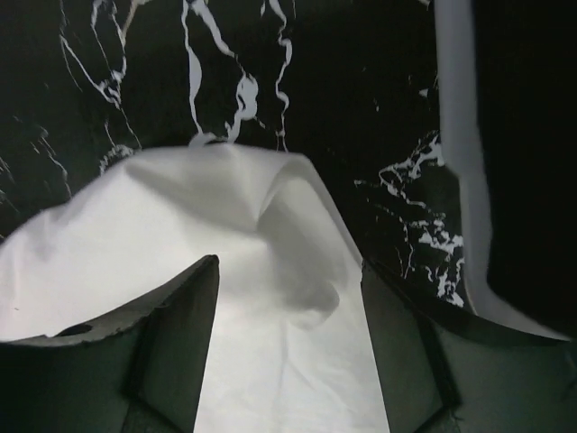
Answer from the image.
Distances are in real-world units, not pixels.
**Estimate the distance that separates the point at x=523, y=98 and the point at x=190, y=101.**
15.9 centimetres

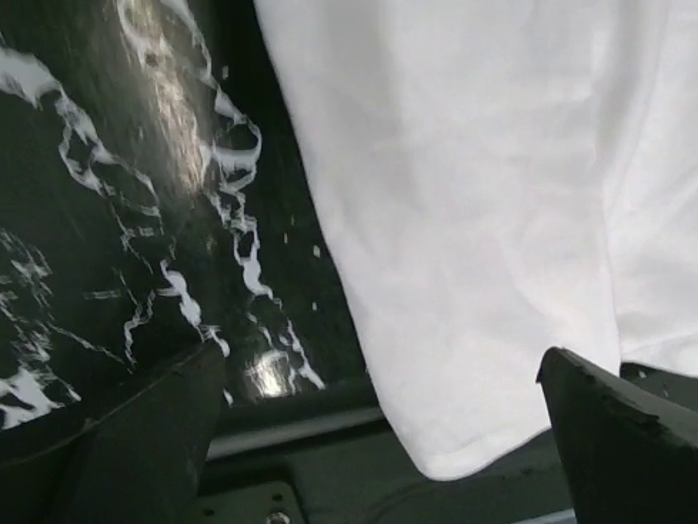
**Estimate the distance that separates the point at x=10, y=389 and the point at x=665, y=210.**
32.0 centimetres

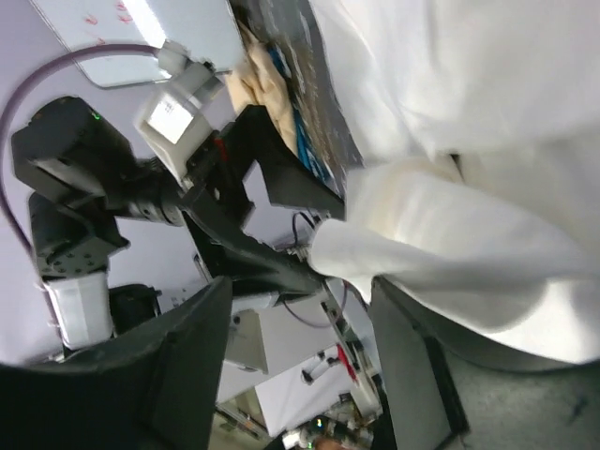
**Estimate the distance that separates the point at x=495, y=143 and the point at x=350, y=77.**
12.9 centimetres

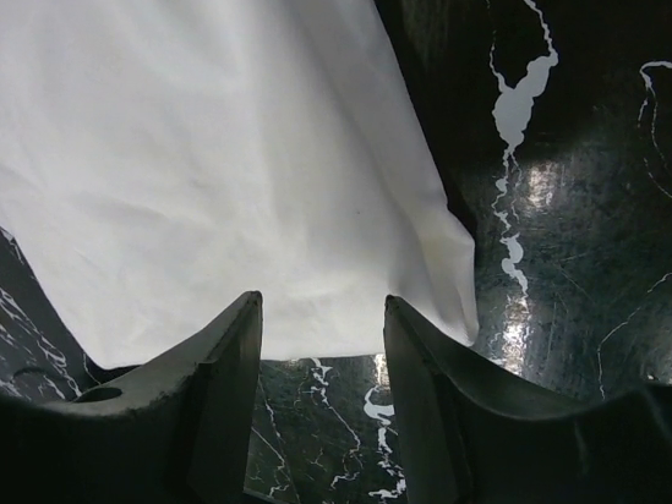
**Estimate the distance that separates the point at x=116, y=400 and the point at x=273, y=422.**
26.8 centimetres

